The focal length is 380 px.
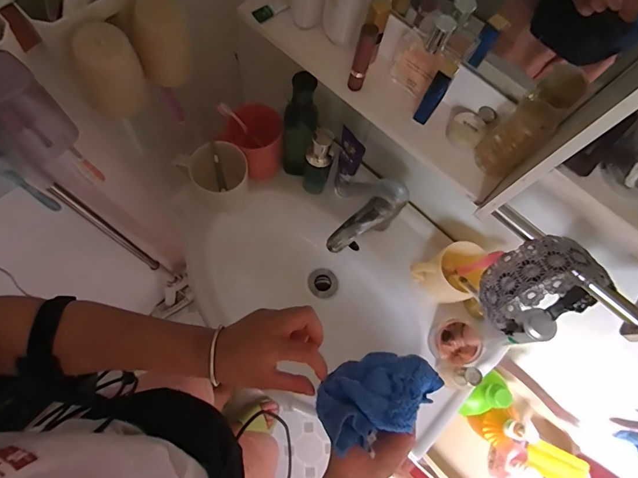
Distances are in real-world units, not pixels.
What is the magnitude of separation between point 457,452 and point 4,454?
84.8 cm

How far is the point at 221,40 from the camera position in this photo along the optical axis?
73.1cm

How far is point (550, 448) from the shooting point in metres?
0.793

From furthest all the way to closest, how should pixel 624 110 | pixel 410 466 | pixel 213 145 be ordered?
pixel 410 466 > pixel 213 145 > pixel 624 110

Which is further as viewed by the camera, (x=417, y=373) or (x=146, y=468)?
(x=417, y=373)

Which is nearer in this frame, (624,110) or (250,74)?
(624,110)

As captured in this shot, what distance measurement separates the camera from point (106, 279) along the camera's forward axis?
1.055 m

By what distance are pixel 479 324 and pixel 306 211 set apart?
13.95 inches

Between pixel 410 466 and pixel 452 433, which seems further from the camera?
pixel 410 466

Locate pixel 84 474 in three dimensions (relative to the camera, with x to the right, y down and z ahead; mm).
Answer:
(-176, 176, 279)

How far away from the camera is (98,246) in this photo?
98.6 cm

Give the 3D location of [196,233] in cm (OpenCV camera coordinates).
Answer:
(-22.4, -1.0, 68.8)

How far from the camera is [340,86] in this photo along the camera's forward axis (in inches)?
19.84

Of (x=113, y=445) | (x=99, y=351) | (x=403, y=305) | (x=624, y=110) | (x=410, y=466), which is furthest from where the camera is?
(x=410, y=466)

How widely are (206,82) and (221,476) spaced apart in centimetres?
71.1

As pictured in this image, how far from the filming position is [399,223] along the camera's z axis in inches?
28.68

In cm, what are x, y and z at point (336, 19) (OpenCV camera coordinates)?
(2.0, -25.8, 45.4)

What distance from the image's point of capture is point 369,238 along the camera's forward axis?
2.477 ft

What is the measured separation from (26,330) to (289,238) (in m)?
0.460

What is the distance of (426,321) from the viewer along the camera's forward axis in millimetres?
670

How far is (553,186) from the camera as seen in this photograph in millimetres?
480

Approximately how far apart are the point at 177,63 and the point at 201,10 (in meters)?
0.275

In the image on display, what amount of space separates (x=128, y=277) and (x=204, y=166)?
2.146ft
